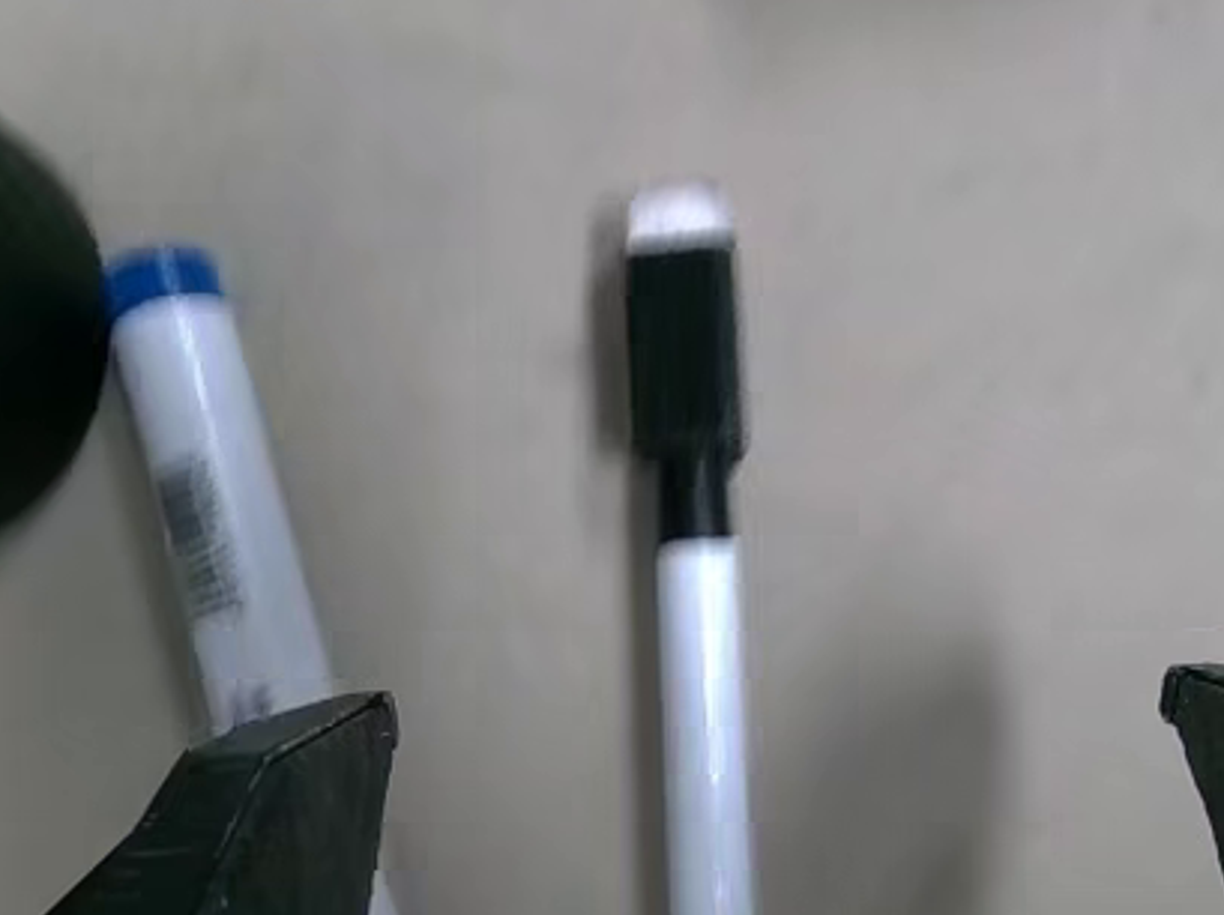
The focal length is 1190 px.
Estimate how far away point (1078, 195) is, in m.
0.14
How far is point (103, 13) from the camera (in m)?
0.15
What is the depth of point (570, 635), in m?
0.14
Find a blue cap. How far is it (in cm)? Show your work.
Position in the image: (166, 270)
Edges: (105, 289), (213, 265)
Apparent size = √((213 − 105)² + (289 − 265)²) = 111 px
Physical size ≈ 1.3 cm
Distance from the camera = focal length × physical size / apparent size = 1190 × 1.3 / 111 = 13.9 cm
